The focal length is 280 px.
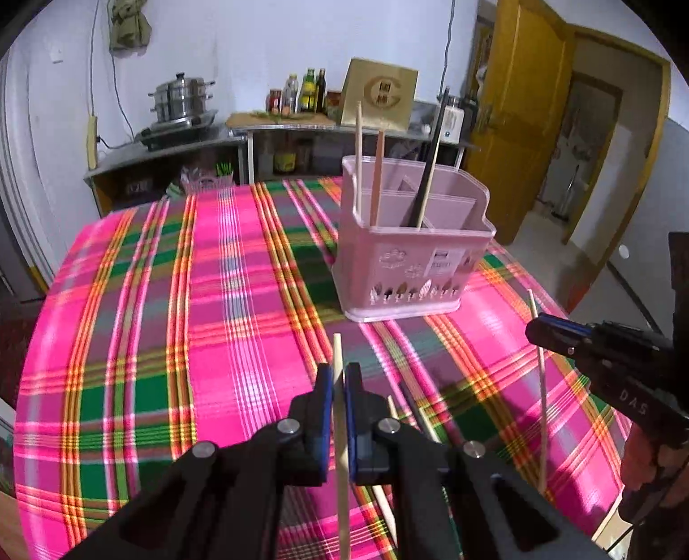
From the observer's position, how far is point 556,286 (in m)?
1.659

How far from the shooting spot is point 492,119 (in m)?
1.165

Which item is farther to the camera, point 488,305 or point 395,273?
point 488,305

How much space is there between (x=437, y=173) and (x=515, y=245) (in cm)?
217.5

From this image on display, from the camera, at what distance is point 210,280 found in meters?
0.301

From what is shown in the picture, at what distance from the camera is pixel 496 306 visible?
1.079 ft

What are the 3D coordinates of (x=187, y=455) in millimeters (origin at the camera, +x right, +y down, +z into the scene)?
(-44, 49, 56)

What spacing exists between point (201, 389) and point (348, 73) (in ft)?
3.938

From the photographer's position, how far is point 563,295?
5.241ft

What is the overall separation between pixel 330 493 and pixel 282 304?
19.2cm

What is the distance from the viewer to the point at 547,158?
4.822 ft

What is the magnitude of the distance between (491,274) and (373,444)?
381mm

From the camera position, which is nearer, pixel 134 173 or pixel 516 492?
pixel 516 492

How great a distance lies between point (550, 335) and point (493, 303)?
0.651 feet

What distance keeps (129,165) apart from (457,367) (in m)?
1.219

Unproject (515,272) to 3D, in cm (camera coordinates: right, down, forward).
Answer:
(28.3, -1.8, 39.5)

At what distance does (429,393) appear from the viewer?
0.748 feet

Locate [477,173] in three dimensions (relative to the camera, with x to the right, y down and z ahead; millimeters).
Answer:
(772, -630, 1391)

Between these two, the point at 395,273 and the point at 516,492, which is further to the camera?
the point at 395,273

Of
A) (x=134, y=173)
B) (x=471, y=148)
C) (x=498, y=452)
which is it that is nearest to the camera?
(x=498, y=452)

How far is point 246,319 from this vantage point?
0.267 m

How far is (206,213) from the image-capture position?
41.7cm

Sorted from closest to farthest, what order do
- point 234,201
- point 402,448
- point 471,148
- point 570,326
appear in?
point 402,448 → point 570,326 → point 234,201 → point 471,148
